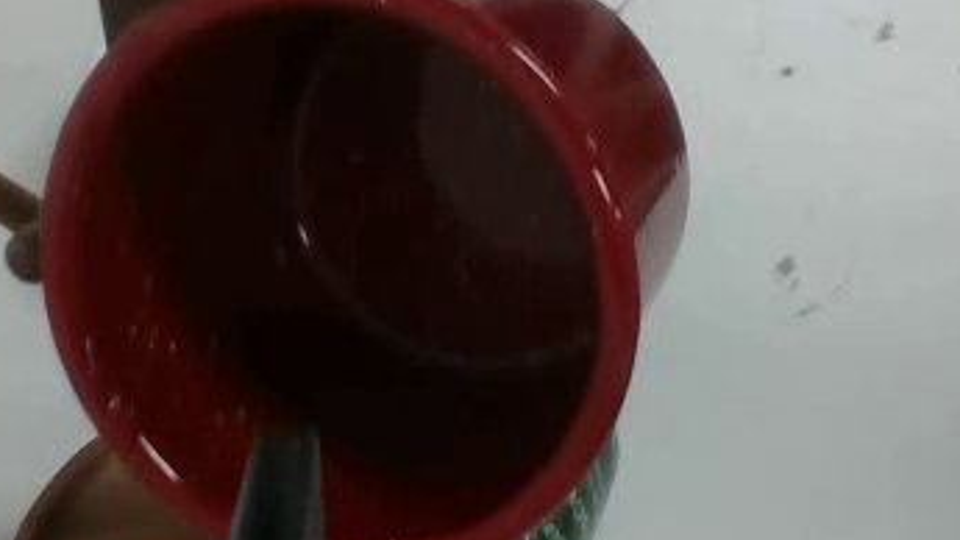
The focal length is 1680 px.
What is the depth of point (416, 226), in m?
0.347
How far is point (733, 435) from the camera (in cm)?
53.5
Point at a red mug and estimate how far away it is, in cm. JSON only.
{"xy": [368, 201], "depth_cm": 34.4}
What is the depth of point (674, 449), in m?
0.530
